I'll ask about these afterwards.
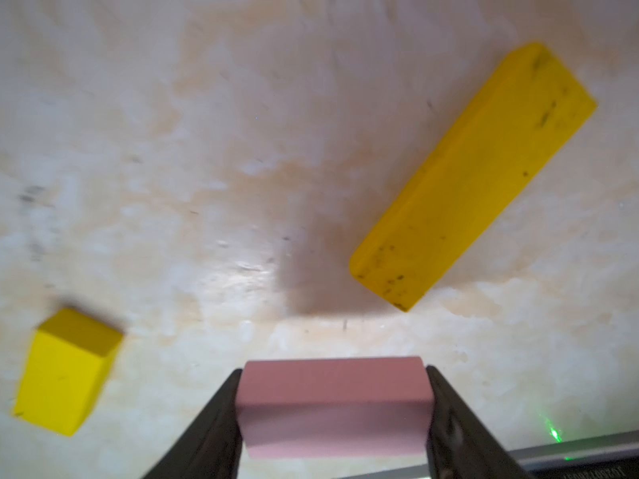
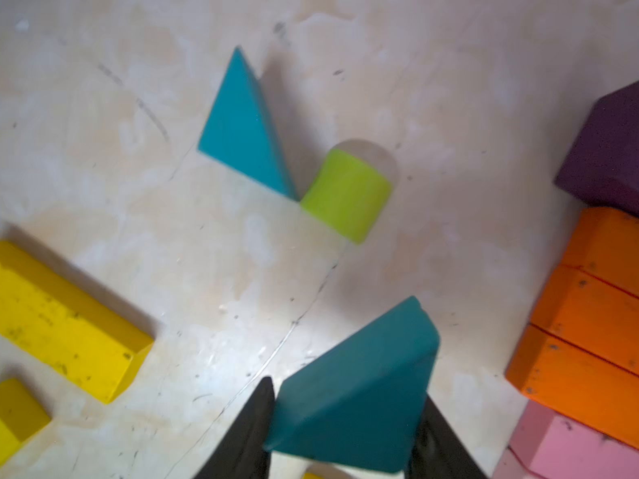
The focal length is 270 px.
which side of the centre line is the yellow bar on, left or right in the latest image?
left

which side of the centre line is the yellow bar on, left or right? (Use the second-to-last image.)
right

